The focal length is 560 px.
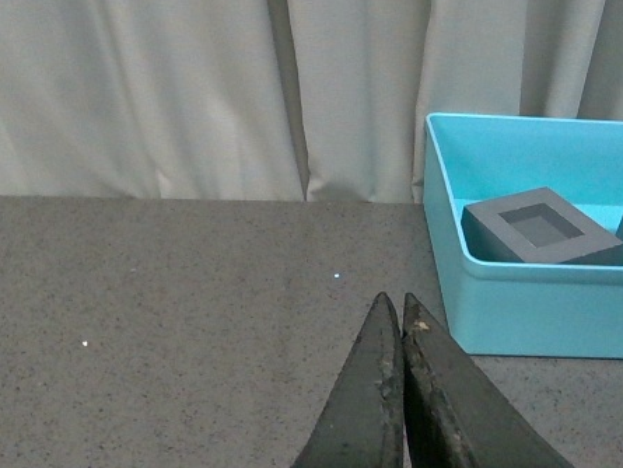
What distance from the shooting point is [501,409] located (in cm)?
7.0

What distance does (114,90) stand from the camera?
55.6 centimetres

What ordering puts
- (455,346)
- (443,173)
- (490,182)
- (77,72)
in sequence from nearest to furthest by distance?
(455,346), (443,173), (77,72), (490,182)

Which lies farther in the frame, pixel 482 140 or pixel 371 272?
pixel 482 140

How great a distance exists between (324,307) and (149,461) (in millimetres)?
183

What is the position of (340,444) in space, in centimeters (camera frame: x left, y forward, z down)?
(-0.3, 6.6, 2.4)

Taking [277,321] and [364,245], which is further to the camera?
[364,245]

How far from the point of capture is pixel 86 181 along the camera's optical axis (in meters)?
0.61

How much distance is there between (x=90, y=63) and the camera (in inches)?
21.31

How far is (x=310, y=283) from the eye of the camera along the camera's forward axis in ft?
1.67

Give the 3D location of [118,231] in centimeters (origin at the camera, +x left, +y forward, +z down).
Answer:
(19.4, 57.0, -0.3)

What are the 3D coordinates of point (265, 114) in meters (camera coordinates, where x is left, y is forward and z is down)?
(0.045, 0.552, -0.119)

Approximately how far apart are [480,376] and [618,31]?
580 millimetres

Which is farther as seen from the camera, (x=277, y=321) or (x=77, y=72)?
(x=77, y=72)

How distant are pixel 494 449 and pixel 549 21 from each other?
549 millimetres

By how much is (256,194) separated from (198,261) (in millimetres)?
117

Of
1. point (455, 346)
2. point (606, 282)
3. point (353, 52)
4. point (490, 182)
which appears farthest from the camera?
point (490, 182)

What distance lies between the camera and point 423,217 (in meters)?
0.59

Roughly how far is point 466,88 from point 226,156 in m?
0.26

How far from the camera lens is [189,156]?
0.59m

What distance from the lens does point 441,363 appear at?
79mm

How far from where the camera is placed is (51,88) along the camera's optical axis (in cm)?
54.5

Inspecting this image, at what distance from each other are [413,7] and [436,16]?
3.3cm
